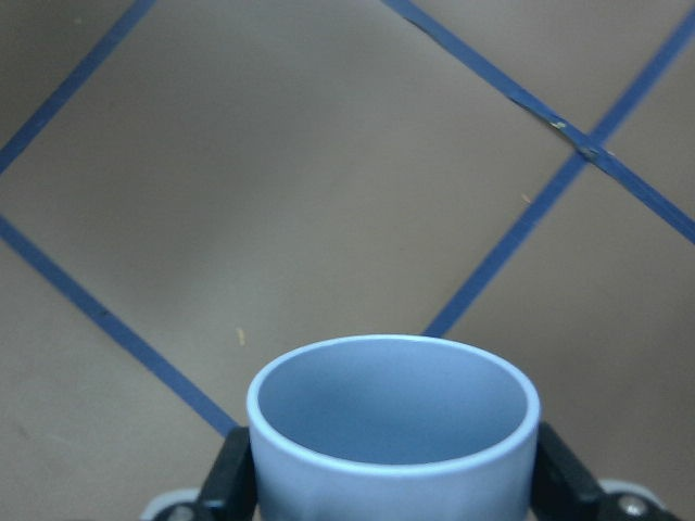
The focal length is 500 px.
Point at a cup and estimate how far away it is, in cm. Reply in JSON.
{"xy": [375, 428], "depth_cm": 17.2}
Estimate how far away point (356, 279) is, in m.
0.270
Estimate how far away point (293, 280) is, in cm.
27.1
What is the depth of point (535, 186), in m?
0.272
